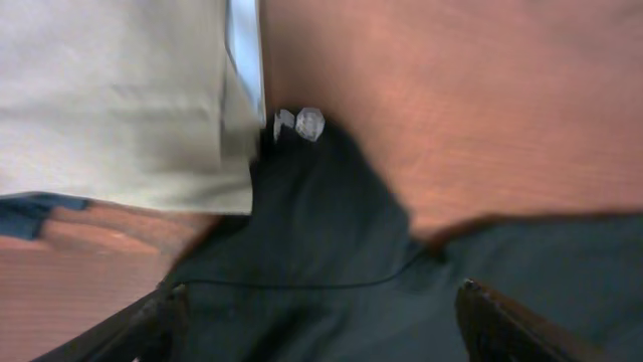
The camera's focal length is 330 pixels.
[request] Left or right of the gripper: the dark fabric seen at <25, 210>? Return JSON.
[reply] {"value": "left"}
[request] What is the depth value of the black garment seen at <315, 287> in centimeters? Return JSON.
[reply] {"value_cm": 20.9}
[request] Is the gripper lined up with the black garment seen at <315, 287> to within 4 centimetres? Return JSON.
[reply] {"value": false}
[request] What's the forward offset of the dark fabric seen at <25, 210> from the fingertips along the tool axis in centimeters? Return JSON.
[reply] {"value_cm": 8.3}
